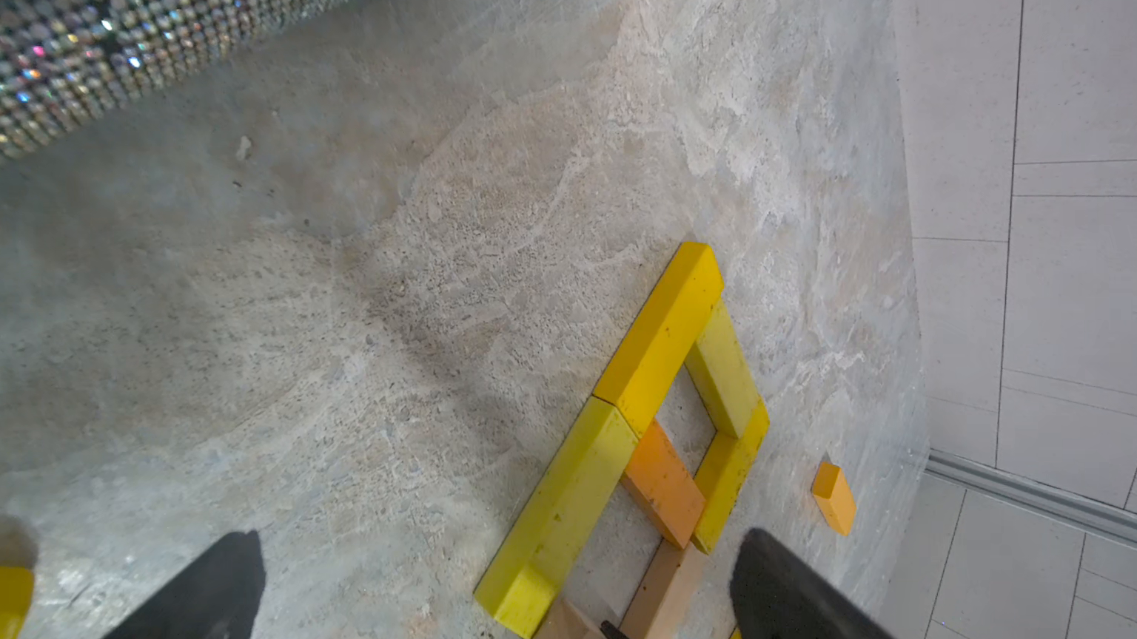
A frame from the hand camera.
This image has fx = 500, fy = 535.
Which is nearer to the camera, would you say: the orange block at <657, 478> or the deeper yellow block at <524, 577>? the deeper yellow block
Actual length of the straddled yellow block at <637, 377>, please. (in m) 0.086 metres
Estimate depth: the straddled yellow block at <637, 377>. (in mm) 213 millimetres
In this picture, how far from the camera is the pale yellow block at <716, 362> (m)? 0.257 metres
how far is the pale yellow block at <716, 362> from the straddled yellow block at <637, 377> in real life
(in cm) 6.9 centimetres
